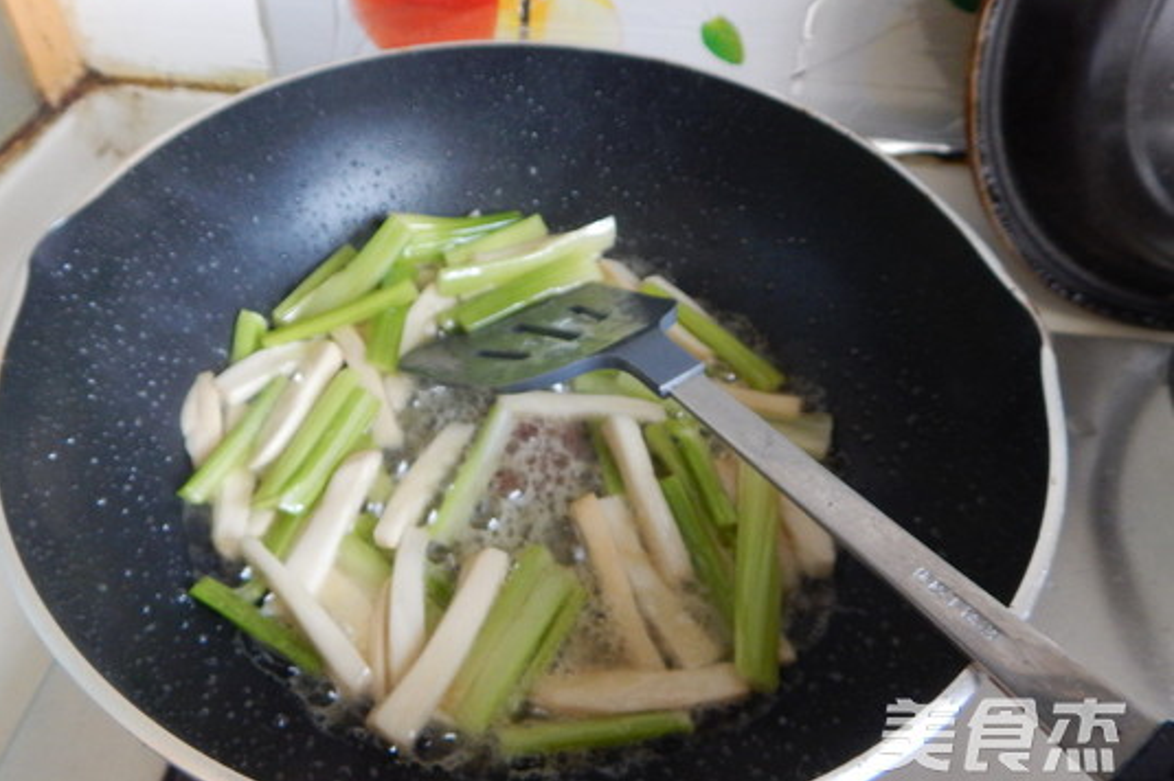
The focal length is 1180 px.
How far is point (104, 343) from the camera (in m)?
0.34
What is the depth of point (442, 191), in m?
0.42
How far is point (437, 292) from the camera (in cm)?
41.0
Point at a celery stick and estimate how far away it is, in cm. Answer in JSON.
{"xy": [758, 582], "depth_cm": 32.9}
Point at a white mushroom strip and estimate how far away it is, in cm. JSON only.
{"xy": [637, 689], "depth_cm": 31.0}
